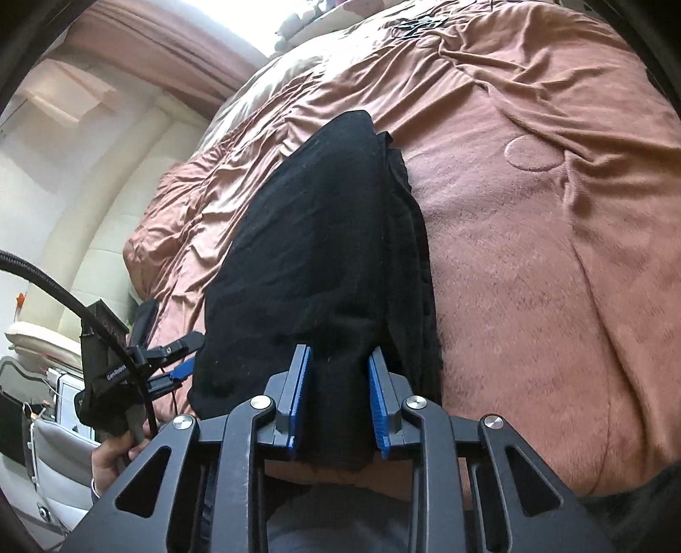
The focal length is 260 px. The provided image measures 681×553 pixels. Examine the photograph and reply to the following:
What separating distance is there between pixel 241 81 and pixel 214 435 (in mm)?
1942

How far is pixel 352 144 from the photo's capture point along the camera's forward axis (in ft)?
0.693

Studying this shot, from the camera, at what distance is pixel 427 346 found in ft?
0.511

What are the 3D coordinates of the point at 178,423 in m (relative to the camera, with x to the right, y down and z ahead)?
(-0.049, 0.040, 0.062)

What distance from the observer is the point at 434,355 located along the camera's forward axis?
15.7cm

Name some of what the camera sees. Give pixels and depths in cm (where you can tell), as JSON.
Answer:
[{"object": "black cable", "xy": [64, 292]}, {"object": "pants", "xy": [315, 255], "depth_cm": 16.1}]

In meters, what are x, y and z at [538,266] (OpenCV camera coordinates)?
(0.137, -0.015, 0.151)

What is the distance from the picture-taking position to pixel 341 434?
0.335 feet

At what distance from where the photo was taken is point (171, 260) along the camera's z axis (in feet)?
2.612

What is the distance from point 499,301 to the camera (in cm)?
16.1

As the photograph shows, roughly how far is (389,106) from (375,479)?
0.462 meters

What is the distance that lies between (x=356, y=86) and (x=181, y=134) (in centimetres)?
133.0

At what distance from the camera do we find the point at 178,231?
2.616 ft

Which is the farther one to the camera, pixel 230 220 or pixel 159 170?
pixel 159 170

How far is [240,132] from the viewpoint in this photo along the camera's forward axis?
35.68 inches

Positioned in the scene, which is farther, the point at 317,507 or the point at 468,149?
the point at 468,149

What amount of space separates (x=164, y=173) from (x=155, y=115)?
0.450 meters

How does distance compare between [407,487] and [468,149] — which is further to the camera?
[468,149]
